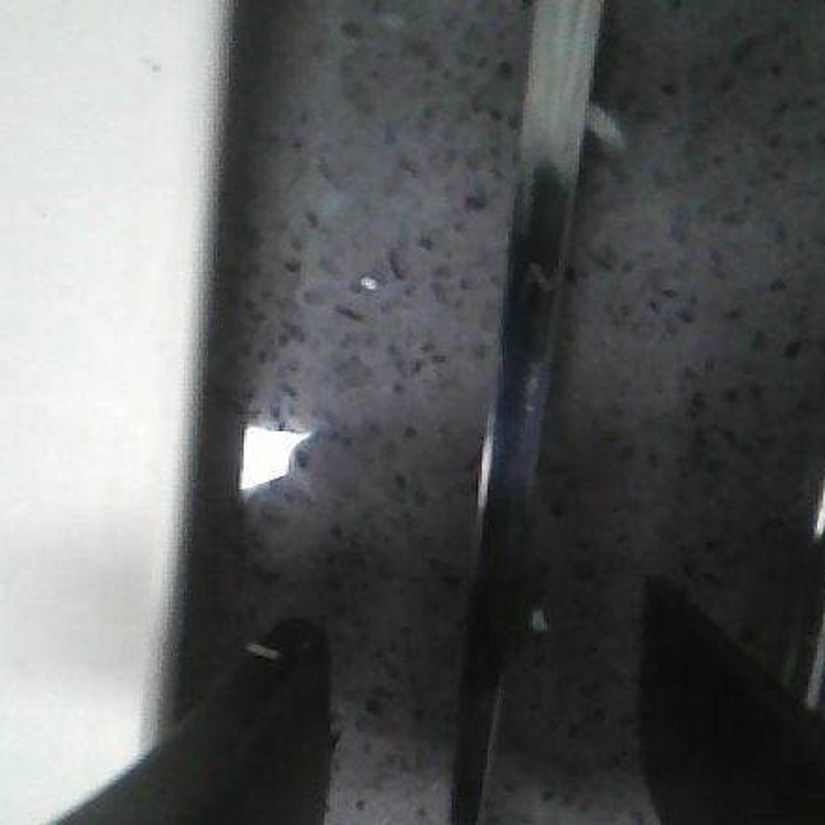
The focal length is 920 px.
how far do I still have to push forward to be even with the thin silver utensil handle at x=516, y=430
2.3 cm
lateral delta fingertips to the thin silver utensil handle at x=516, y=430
Right by 0.3 cm
